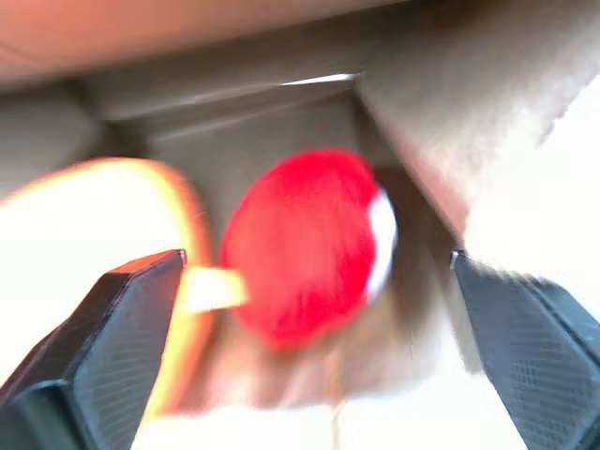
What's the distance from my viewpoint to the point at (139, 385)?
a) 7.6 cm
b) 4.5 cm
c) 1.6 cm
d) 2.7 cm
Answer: a) 7.6 cm
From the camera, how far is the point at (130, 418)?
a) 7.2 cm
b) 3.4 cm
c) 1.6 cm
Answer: a) 7.2 cm
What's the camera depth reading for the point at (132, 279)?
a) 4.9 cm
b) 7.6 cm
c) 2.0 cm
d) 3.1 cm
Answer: b) 7.6 cm
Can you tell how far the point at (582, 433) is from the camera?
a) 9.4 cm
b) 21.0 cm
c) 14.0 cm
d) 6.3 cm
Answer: d) 6.3 cm
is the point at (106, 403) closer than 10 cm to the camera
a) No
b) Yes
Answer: b) Yes
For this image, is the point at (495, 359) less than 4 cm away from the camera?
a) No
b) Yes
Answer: a) No
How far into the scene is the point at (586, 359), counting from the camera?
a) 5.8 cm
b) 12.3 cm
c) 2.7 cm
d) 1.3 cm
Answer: a) 5.8 cm
